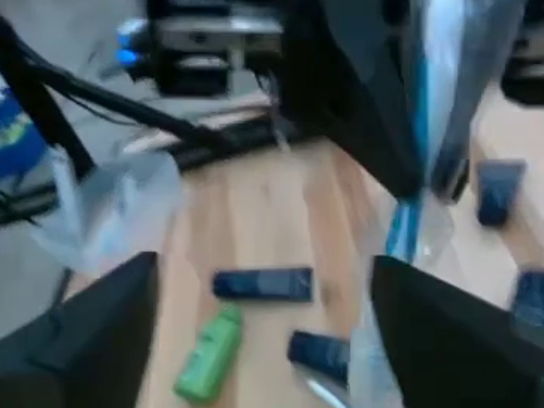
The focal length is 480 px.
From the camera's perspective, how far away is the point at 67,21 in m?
3.985

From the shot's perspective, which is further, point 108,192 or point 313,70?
point 108,192

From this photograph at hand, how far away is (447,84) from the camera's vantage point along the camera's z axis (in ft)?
0.492

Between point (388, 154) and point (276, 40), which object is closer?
point (388, 154)

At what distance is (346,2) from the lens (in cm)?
16.4

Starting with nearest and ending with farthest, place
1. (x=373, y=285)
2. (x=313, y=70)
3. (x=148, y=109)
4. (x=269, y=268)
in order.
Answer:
(x=373, y=285)
(x=313, y=70)
(x=269, y=268)
(x=148, y=109)

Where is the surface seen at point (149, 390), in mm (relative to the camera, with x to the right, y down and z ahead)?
(-119, 181, 462)

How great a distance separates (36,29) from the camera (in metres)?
4.127

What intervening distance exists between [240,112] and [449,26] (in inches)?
26.29

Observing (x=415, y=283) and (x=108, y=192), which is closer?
(x=415, y=283)

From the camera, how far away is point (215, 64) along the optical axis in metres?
0.208

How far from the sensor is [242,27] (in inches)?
7.33

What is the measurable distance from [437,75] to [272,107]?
62.0 cm

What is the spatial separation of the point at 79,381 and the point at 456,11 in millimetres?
157

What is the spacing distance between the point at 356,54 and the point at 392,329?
96 mm

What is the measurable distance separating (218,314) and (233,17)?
1.229 feet

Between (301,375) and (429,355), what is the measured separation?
368 mm

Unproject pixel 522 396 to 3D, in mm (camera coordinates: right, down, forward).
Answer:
(31, 24, 65)

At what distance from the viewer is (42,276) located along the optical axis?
2.055m

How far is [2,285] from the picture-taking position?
209.6 centimetres

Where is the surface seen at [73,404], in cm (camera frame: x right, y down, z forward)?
(-2.5, 2.6, 6.0)

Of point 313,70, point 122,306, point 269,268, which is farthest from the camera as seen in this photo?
point 269,268

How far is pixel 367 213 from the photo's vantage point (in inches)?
22.01
